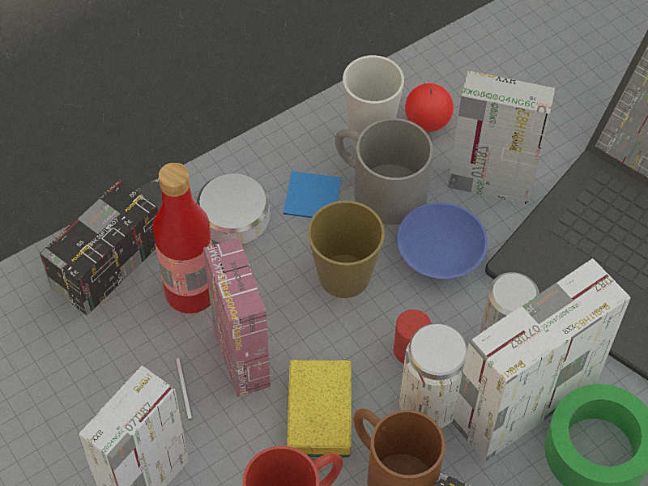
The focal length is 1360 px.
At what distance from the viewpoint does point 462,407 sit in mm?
1420

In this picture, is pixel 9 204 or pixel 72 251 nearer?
pixel 72 251

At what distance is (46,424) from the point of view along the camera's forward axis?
4.815ft

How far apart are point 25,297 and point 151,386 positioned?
1.039ft

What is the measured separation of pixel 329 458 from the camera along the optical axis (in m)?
1.349

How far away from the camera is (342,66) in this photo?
2.145 meters

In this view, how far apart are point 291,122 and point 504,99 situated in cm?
31.3

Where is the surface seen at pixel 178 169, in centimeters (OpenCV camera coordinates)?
(-14.6, -7.4, 136.6)

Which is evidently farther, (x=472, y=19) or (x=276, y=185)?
(x=472, y=19)

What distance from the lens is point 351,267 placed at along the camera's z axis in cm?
147.6

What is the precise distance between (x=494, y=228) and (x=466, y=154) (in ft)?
0.324

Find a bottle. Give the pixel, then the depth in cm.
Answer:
(181, 242), 142.0 cm

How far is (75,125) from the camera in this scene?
1863 millimetres

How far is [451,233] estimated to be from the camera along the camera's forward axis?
5.240 feet

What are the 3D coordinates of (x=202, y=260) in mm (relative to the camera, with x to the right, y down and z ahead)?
(-131, 19, 1460)

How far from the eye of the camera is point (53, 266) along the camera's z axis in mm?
1491

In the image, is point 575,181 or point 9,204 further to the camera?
point 9,204

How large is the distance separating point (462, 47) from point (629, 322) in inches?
17.45
